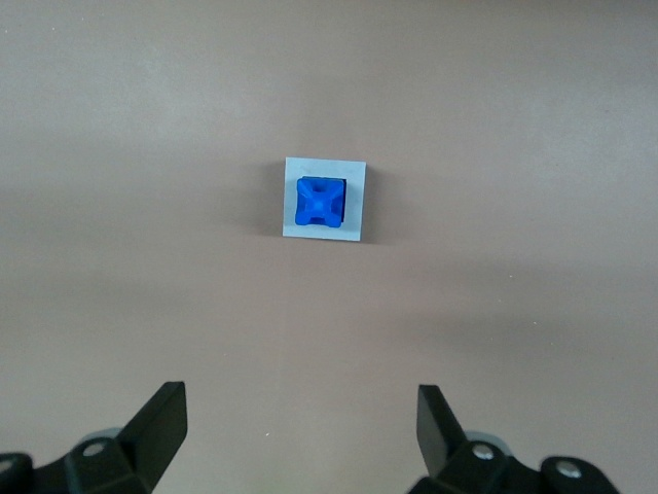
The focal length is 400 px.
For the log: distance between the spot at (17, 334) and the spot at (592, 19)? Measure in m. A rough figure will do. Just about 0.89 metres.
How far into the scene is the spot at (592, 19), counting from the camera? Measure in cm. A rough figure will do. Roughly 48 centimetres from the viewpoint.
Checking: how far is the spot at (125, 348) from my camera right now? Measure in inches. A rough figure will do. It's roughly 23 inches from the lens.
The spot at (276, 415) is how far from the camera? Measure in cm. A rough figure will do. Close to 60 centimetres.
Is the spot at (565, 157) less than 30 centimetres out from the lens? no
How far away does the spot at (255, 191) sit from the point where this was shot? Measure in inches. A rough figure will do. Around 21 inches.
